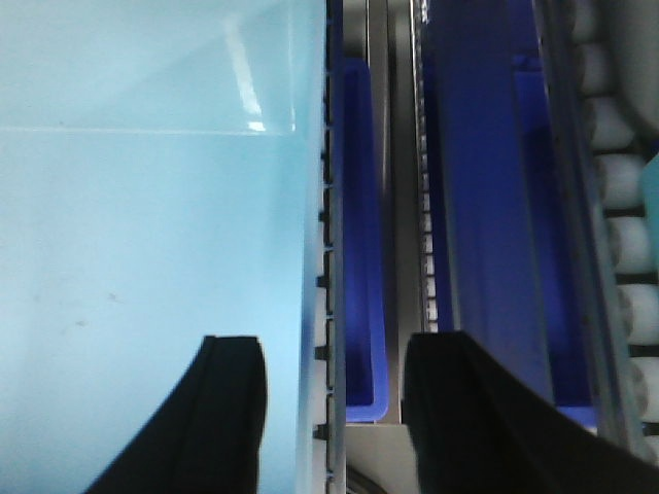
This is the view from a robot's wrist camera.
Q1. For this image, determine the depth of the point at (x=60, y=231). Give it in centimeters.
A1. 23.5 cm

Q2. Estimate depth: the point at (x=477, y=415). Give it in centimeters.
A2. 8.3 cm

Q3. Okay, how far behind the point at (x=205, y=364) does the point at (x=458, y=59) sit? Give it in centimeters.
A3. 16.6 cm

Q4. Let me know the depth of the point at (x=624, y=176). Give it in centimeters.
A4. 27.3 cm

